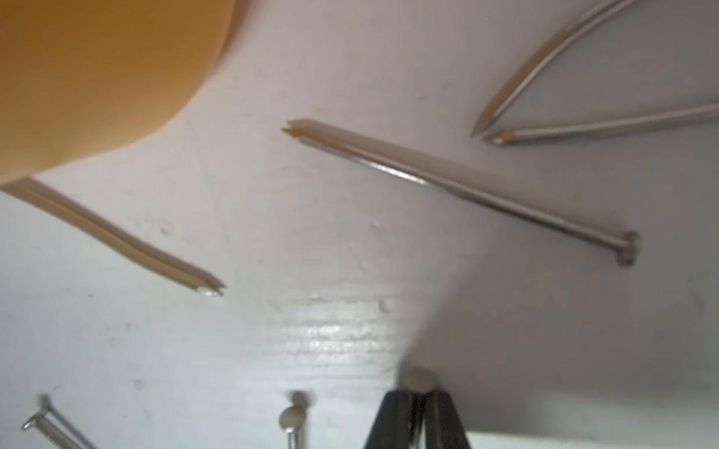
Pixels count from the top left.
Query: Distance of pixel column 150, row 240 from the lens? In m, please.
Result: Pixel column 150, row 240 sits about 0.105 m away.
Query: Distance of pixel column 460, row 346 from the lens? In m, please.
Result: Pixel column 460, row 346 sits about 0.089 m away.
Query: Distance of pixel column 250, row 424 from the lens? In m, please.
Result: Pixel column 250, row 424 sits about 0.116 m away.
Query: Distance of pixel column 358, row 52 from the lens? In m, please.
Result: Pixel column 358, row 52 sits about 0.074 m away.
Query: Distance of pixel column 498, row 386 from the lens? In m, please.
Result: Pixel column 498, row 386 sits about 0.089 m away.
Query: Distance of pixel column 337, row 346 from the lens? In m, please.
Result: Pixel column 337, row 346 sits about 0.099 m away.
